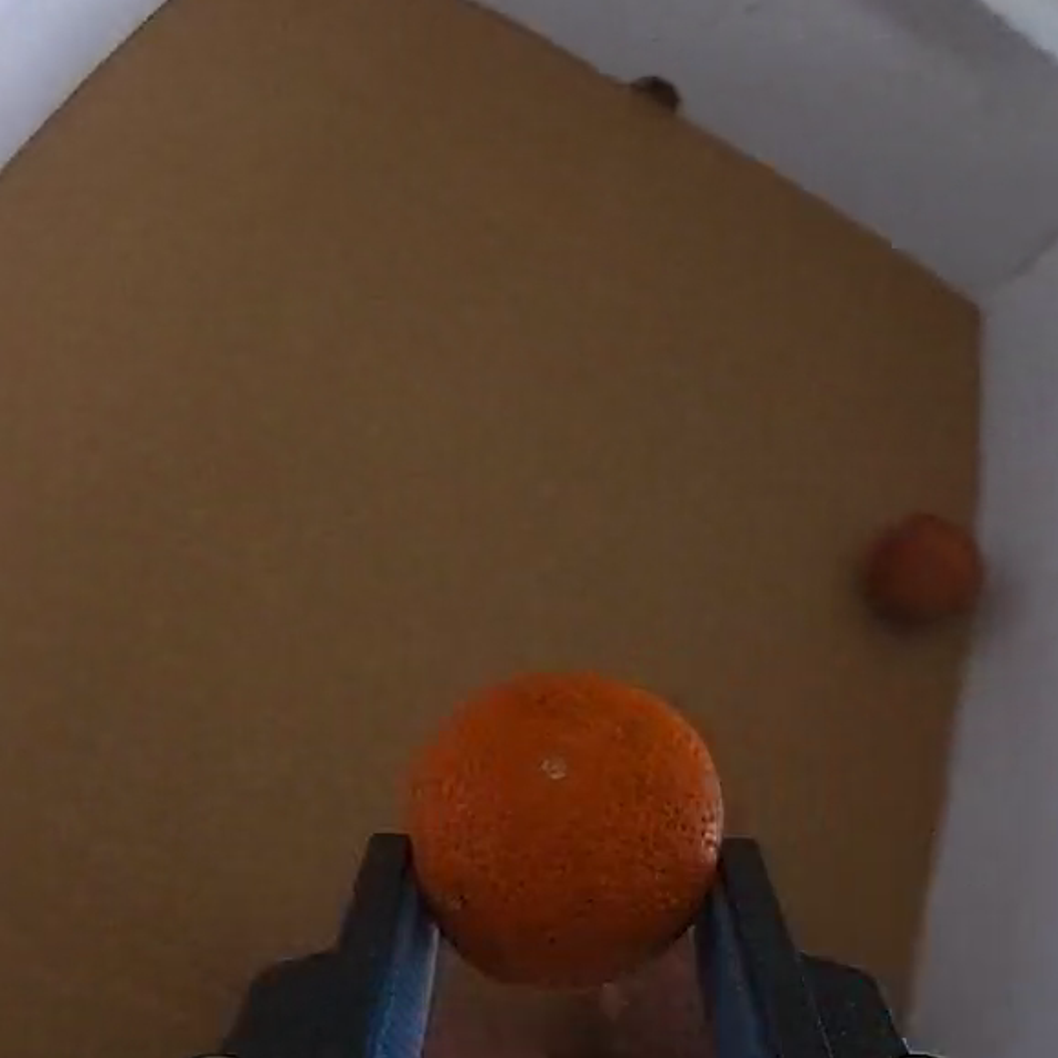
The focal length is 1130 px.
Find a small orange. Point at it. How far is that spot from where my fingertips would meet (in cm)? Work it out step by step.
Where the fingertips would meet: pixel (556, 877), depth ≈ 13.1 cm
Small orange: pixel (565, 810), depth ≈ 10.8 cm
Ahead = object depth - fingertip depth = 10.8 - 13.1 = -2.3 cm
Right of the fingertips ≈ 0.1 cm
Down from the fingertips ≈ -1.3 cm
Total distance = sqrt(ahead^2 + right^2 + down^2) = sqrt((-2.3)^2 + 0.1^2 + (-1.3)^2) = 2.6 cm
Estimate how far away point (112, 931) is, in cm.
19.6
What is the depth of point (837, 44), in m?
0.31
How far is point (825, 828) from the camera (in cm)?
27.1
